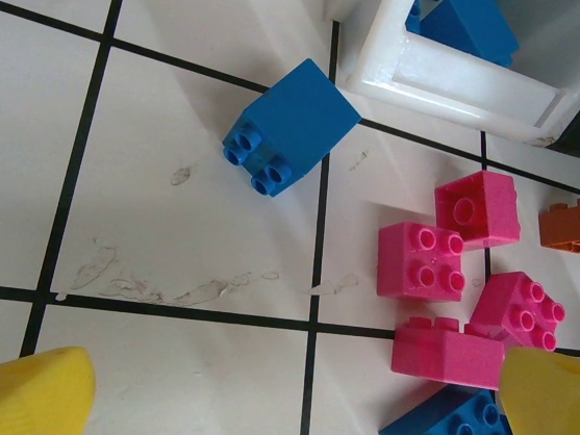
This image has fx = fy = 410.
Estimate the distance from the camera to the blue brick at (290, 126). Roughly 14.9 cm.
Give the depth of point (412, 232) relative to the camera. Roughly 17.4 cm.
Is point (299, 260) farther from the camera than point (222, 409)? Yes.
point (371, 85) vs point (31, 209), which is further away Point (371, 85).
If I'm looking through this camera, how far away is point (146, 194)? Roughly 15.5 cm.
How far is point (412, 232) away from the blue brick at (290, 126)? Roughly 7.0 cm.
What's the distance to point (245, 155) from the camera position? Roughly 16.0 cm.
